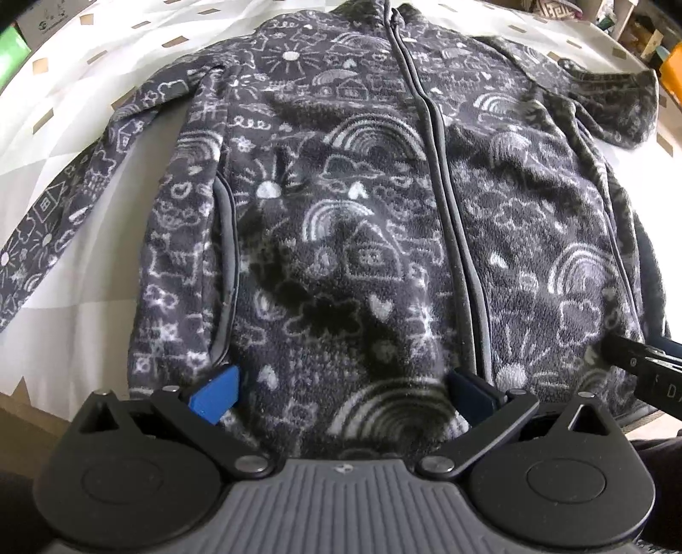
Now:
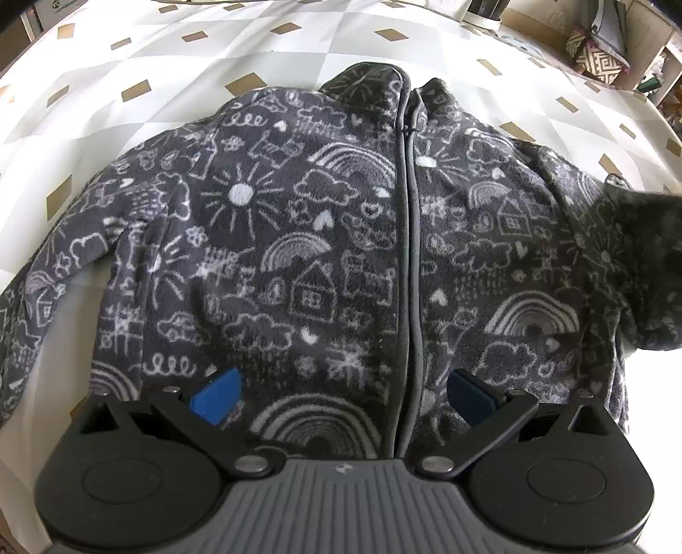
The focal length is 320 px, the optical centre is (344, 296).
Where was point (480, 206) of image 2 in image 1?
[450, 53]
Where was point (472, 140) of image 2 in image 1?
[439, 30]
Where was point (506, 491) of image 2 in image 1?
on the gripper
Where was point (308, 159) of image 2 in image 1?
[334, 37]
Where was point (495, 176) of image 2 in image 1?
[459, 44]
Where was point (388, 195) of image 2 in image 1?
[390, 47]
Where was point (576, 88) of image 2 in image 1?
[524, 20]
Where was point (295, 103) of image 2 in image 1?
[318, 15]
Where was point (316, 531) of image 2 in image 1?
on the gripper
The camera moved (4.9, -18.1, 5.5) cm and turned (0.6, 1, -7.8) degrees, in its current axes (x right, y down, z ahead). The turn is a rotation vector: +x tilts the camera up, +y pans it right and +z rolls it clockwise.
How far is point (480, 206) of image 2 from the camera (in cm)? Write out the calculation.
In image 1: (450, 53)
Lens distortion: too large to triangulate
Depth by eye ~ 21.2 cm
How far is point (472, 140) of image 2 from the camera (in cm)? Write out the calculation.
In image 1: (439, 30)
Lens distortion: too large to triangulate
Depth by eye ~ 24.0 cm
